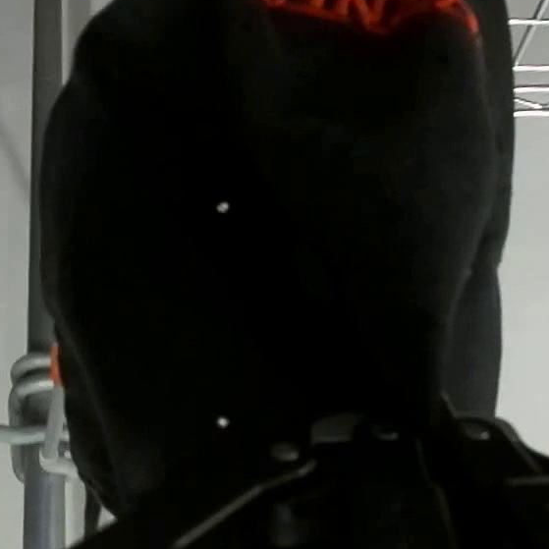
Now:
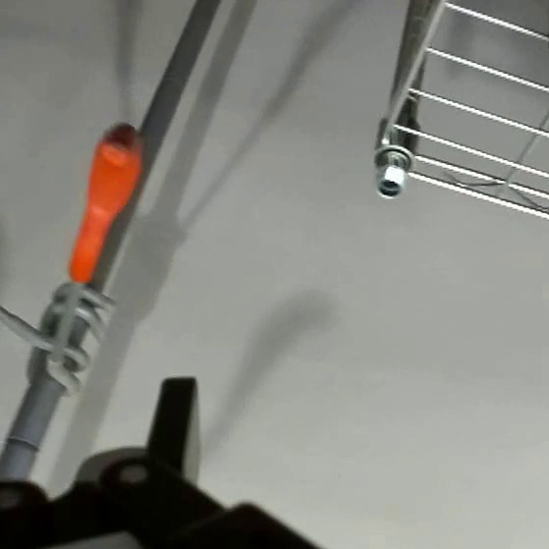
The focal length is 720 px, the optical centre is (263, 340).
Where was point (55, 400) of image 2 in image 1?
[60, 492]
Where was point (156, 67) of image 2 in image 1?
[12, 65]
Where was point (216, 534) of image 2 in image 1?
on the gripper
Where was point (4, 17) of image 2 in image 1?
out of view
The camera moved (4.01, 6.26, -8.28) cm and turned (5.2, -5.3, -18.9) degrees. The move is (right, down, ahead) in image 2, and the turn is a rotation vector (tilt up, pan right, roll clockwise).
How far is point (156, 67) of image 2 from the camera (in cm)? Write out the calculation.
In image 1: (12, 65)
Lens distortion: small
Without the rotation = (12, 65) rotated by (-5.2, 5.3, 18.9) degrees = (176, 90)
Disparity in y = 90 - 67 = 23 px
Pixels from centre = 90 - 340 = -250 px
Depth = (focal length × move down - pixels from centre × move ahead) / disparity = (720 × 6.26 - (-250) × (-8.28)) / 23 = (4507.2 - 2070) / 23 = 2437.2 / 23 = 106.0 cm
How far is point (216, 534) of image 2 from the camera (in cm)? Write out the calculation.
In image 1: it moves with the camera, so can't triangulate
Depth ≈ 9.5 cm
